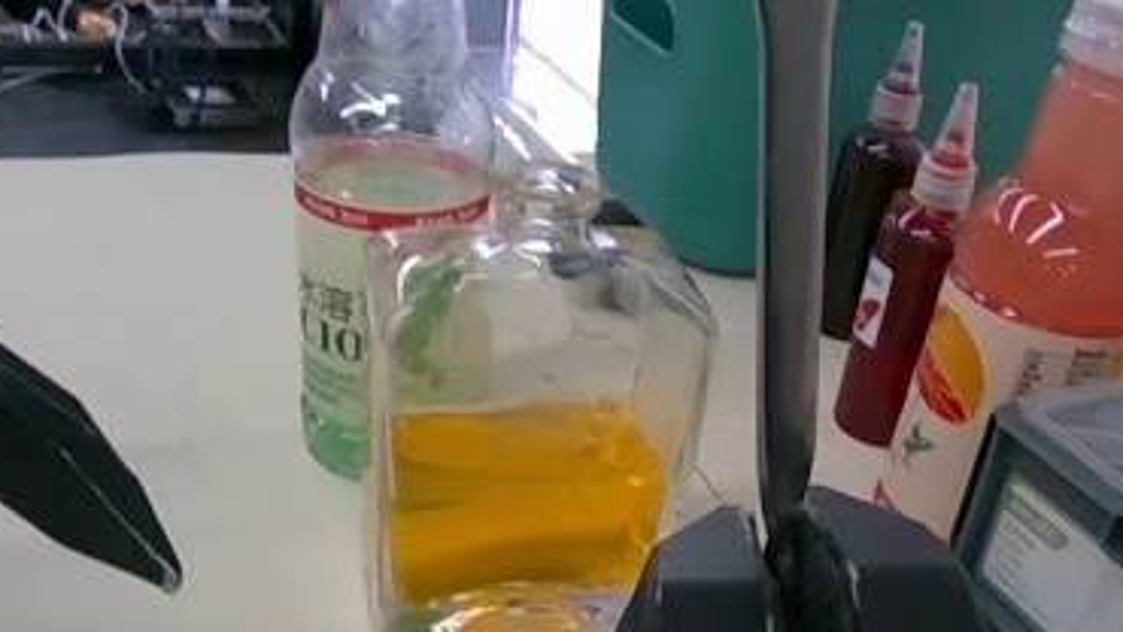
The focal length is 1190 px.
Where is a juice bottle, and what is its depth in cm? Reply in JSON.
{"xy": [1054, 271], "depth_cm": 35.4}
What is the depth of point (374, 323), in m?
0.309
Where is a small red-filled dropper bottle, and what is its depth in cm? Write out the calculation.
Position in the image: (918, 226)
Opposite edges: (851, 434), (968, 83)
Span in pixels = sqrt((968 - 851)^2 + (434 - 83)^2) = 370 px
Physical span: about 14.4 cm
Depth = focal length * physical span / span in pixels = 1190 * 14.4 / 370 = 46.3 cm
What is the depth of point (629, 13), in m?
0.596
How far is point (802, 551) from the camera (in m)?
0.086
